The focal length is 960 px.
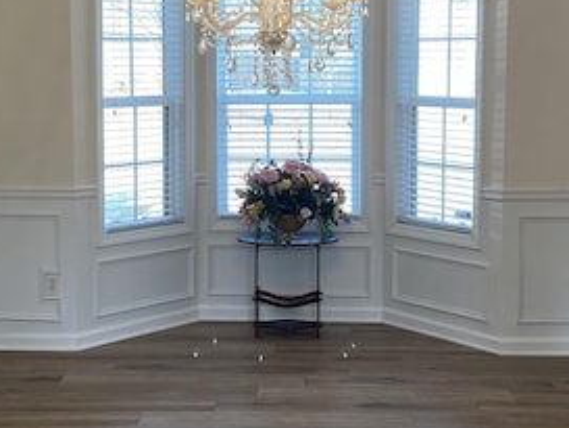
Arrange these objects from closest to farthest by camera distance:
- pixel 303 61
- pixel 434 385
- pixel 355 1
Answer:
1. pixel 355 1
2. pixel 434 385
3. pixel 303 61

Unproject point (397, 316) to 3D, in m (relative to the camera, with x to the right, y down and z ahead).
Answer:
(0.70, 0.63, 6.02)

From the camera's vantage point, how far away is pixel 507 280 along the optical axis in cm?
542

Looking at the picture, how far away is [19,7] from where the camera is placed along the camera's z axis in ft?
17.1

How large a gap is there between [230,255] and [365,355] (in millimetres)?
1156

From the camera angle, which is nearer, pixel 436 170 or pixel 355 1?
pixel 355 1

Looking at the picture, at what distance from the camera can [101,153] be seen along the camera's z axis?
216 inches

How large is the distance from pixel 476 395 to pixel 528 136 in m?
1.45

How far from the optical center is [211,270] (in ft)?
20.0

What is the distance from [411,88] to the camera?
5.80 meters

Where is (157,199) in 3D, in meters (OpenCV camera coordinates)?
(-0.77, -0.09, 5.87)

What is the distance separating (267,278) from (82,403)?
5.66 ft

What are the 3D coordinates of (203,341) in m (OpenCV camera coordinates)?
(-0.47, 0.73, 5.67)

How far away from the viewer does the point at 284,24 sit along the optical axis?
3.14 m

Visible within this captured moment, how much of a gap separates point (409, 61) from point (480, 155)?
2.48 ft

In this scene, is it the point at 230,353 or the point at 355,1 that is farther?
the point at 230,353

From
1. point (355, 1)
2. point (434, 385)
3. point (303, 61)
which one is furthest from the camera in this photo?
point (303, 61)

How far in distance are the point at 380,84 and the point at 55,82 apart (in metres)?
1.95

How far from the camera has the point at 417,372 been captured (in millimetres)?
5142

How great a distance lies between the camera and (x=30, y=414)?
4.54m

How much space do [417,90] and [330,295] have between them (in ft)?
4.55

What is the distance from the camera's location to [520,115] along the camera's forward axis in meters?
5.28
